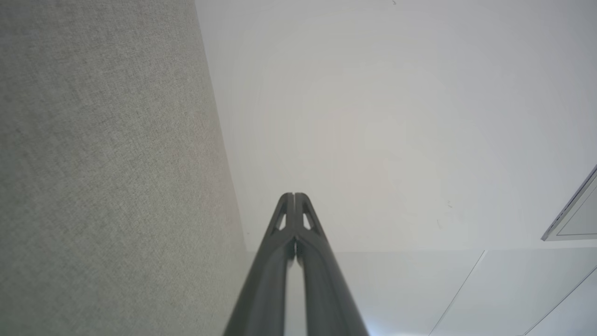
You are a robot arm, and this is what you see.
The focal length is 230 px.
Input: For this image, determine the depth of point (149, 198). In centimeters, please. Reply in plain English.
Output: The camera is separated from point (149, 198) by 20.0 cm.
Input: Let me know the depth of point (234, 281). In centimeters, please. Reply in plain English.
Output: In this image, the depth of point (234, 281) is roughly 44.8 cm.
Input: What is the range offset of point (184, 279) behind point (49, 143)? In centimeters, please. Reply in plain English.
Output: Subtracting the depth of point (49, 143) from that of point (184, 279) gives 13.4 cm.
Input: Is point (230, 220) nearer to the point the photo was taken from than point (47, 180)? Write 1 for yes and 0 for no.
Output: 0
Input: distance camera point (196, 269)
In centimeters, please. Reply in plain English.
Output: The image puts point (196, 269) at a depth of 28.3 cm.
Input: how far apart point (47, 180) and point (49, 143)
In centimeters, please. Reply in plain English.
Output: Going straight from point (47, 180) to point (49, 143) covers 2.1 cm.
